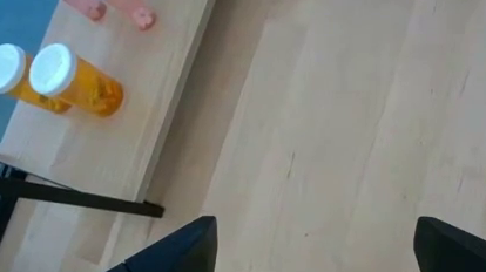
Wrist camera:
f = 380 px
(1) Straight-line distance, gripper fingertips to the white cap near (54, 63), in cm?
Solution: about 30.2 cm
